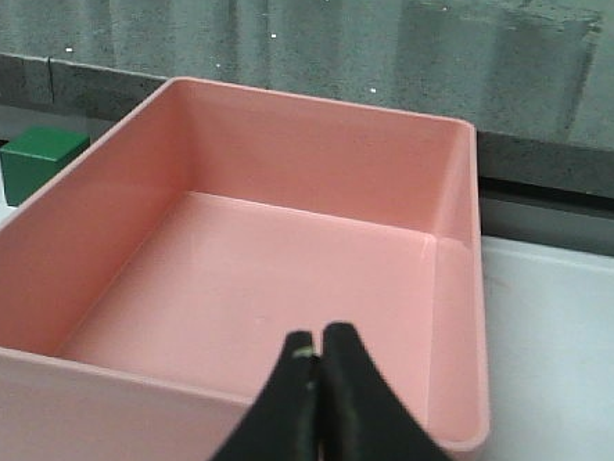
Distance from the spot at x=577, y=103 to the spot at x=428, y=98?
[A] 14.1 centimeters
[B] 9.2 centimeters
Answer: A
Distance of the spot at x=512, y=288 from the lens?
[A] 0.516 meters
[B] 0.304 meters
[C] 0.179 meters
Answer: A
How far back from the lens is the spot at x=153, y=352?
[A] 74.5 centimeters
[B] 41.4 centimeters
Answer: B
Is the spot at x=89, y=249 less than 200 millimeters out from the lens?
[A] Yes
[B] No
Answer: B
